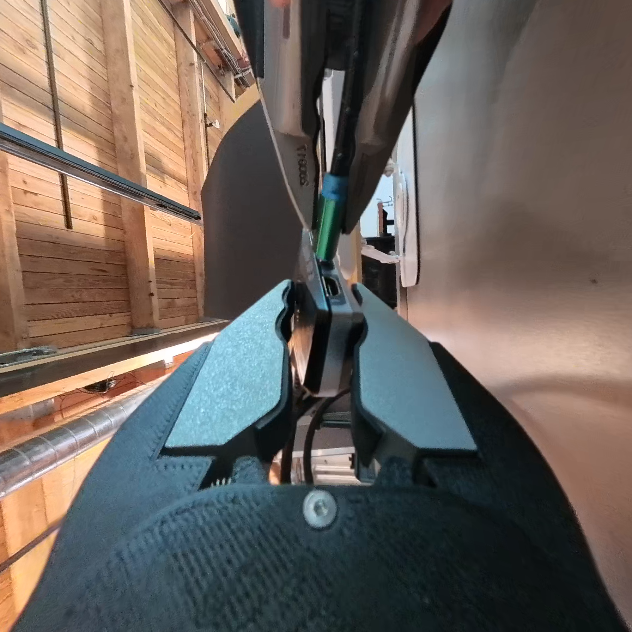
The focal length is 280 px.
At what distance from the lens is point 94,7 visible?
2.925 metres

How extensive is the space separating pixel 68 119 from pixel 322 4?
381.2cm

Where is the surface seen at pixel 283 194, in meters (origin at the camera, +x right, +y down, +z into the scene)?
(-0.039, -0.149, 0.344)

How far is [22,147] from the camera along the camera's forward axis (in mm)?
1932

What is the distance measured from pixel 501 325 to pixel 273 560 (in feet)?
0.421

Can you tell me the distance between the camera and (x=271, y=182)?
0.360 m

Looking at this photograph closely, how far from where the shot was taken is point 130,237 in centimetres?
316.4

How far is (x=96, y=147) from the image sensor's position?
289.1 centimetres

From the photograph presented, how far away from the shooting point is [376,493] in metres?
0.052

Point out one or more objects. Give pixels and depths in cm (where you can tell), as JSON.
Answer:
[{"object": "empty port", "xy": [333, 288], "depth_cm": 11.3}, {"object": "black HDMI cable", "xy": [346, 119]}, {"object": "dark grey switch", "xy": [329, 342], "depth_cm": 10.0}]

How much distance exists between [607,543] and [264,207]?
0.391 m

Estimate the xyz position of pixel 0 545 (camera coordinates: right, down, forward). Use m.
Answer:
(-2.220, 1.613, 2.115)

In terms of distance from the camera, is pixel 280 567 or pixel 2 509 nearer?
pixel 280 567

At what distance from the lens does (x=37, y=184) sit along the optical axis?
2380 mm

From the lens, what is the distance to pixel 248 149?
39.3 cm

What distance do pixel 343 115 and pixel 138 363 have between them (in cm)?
226.2

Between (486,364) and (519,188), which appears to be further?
(486,364)
